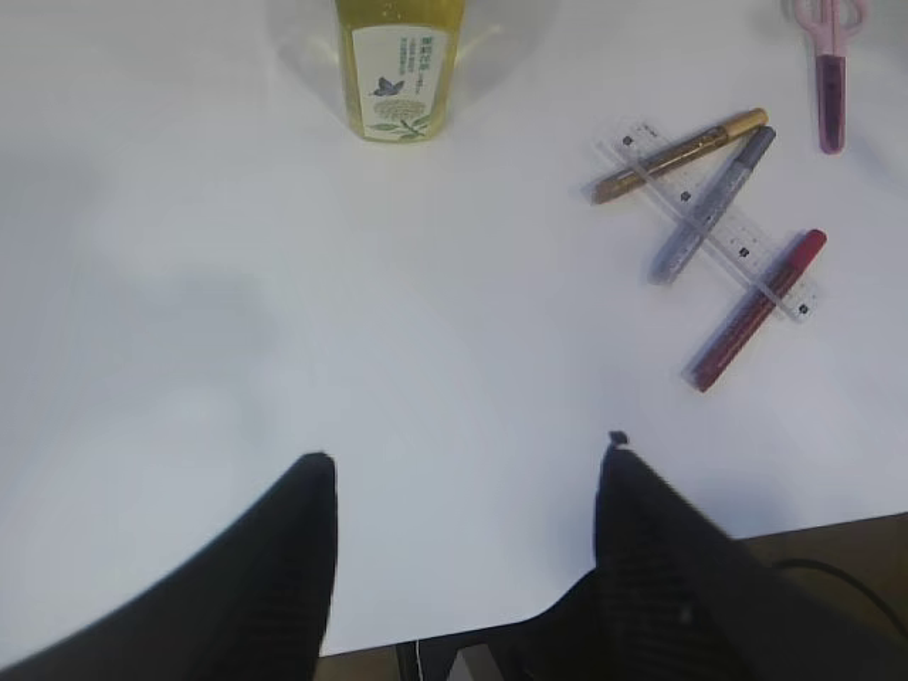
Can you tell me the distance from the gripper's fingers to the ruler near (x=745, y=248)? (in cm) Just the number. 38.6
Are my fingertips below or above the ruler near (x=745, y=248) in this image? below
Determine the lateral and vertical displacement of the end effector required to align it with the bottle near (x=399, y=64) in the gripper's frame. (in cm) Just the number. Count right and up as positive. -3.1, 6.5
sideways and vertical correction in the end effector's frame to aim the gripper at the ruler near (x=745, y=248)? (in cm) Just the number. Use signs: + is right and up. 18.2, -4.8
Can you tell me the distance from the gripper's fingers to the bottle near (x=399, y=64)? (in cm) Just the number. 27.2
